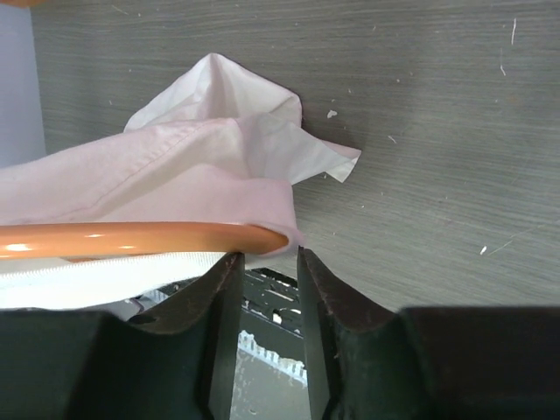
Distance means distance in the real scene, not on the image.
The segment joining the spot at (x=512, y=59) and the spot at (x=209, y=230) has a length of 0.270 m.
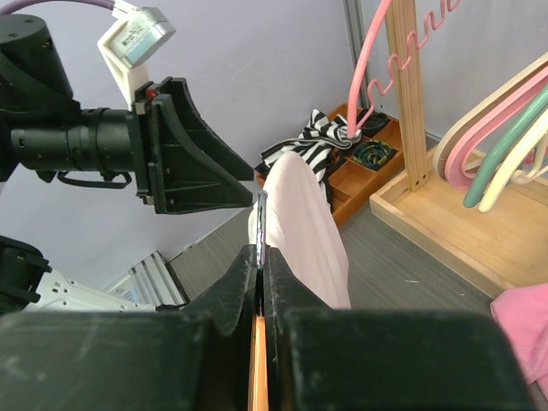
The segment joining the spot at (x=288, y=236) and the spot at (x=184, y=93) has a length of 0.191 m.
